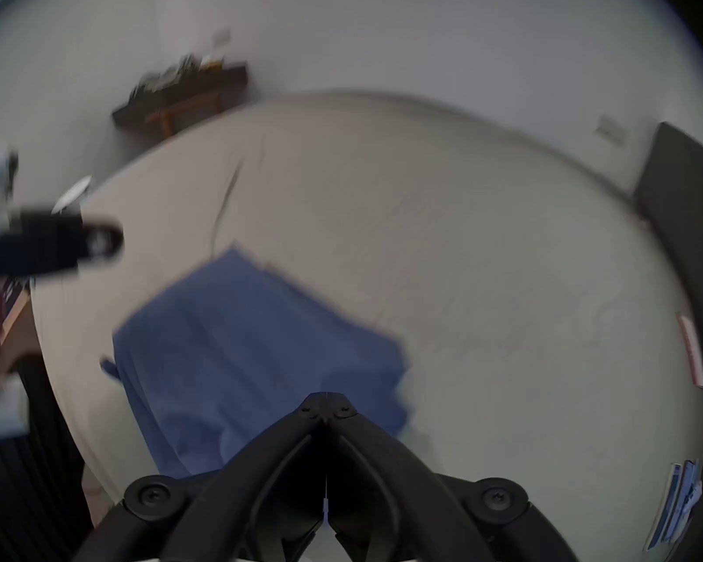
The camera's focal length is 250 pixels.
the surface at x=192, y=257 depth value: 283 mm.
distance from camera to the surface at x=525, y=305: 247 mm.
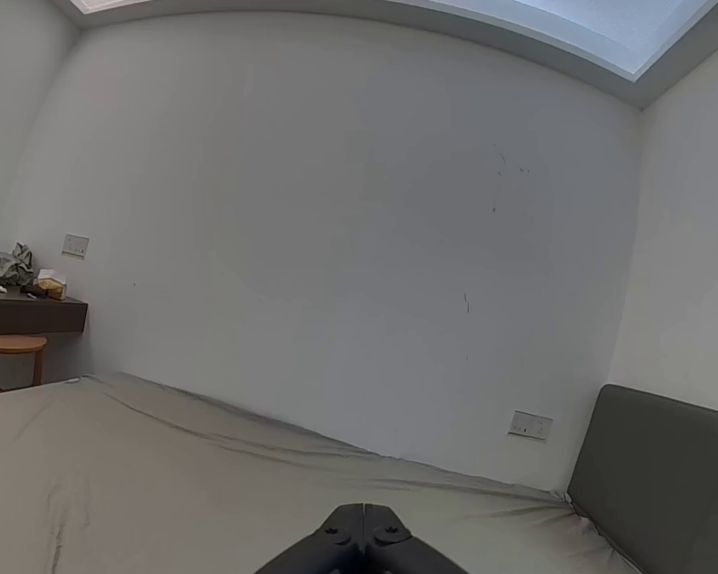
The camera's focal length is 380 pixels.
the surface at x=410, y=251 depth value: 1454 mm.
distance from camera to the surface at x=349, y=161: 1507 mm.
